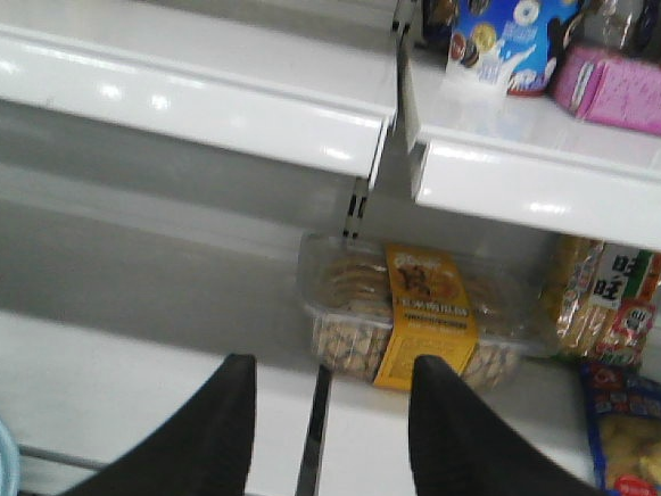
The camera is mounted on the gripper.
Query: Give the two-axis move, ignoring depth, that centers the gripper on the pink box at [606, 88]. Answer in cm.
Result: right 15.1cm and up 4.5cm
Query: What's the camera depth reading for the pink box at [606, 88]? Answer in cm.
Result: about 31.3cm
